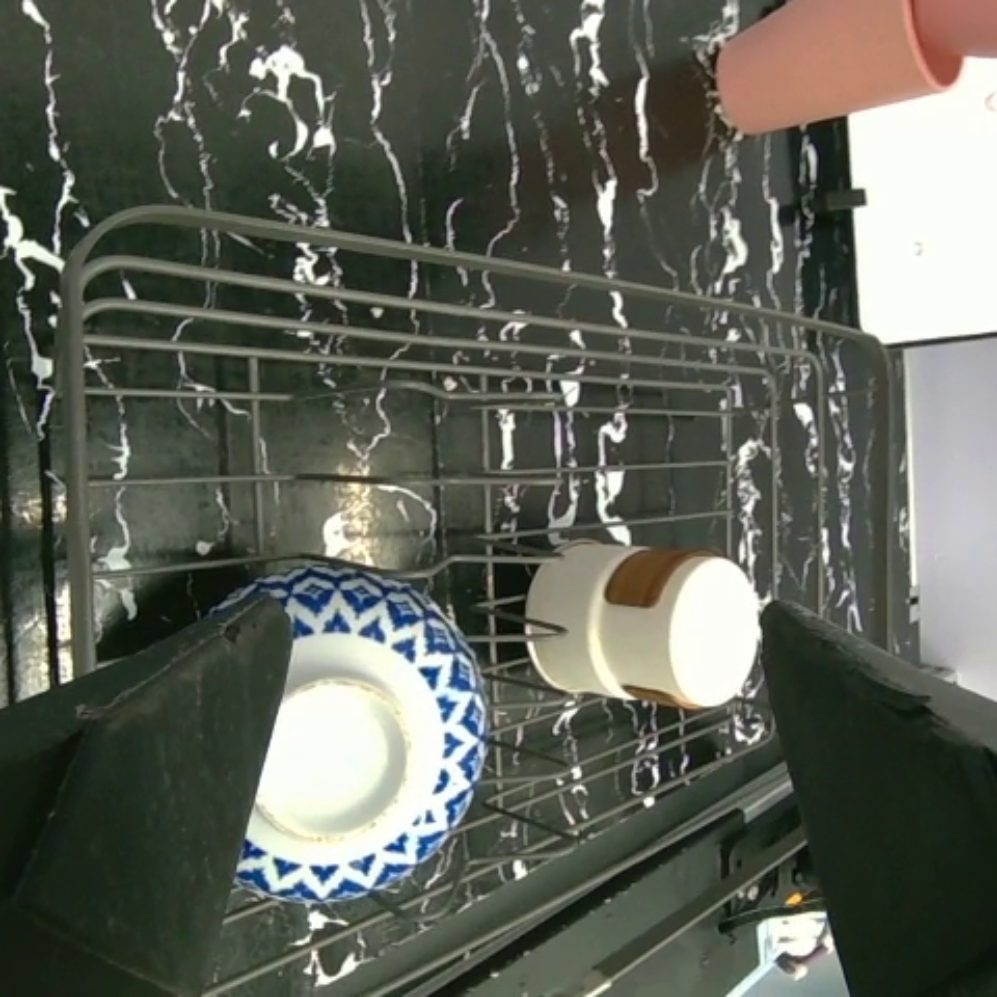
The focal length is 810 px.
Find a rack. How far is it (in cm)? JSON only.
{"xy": [495, 352], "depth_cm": 40.3}
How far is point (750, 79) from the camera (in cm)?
50.8
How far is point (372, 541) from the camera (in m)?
0.36
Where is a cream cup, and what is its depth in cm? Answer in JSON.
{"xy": [642, 624], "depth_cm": 34.1}
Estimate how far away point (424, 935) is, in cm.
38.4
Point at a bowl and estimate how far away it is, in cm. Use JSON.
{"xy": [352, 759], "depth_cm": 23.8}
